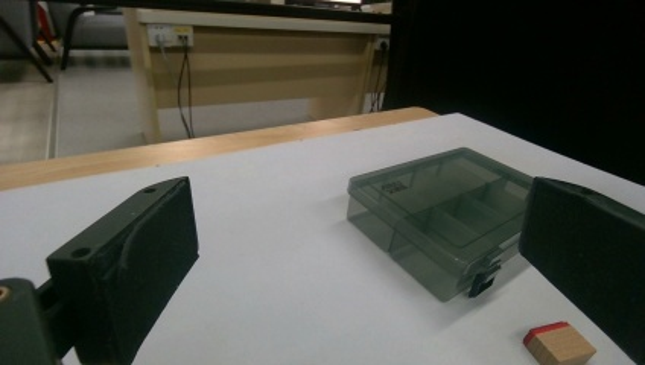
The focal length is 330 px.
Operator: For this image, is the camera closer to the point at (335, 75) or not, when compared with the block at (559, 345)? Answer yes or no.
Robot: no
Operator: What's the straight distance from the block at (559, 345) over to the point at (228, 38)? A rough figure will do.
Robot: 62 inches
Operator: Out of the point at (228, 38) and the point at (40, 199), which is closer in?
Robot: the point at (40, 199)
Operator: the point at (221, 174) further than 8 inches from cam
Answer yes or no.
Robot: yes
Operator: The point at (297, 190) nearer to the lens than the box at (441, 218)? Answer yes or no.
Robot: no
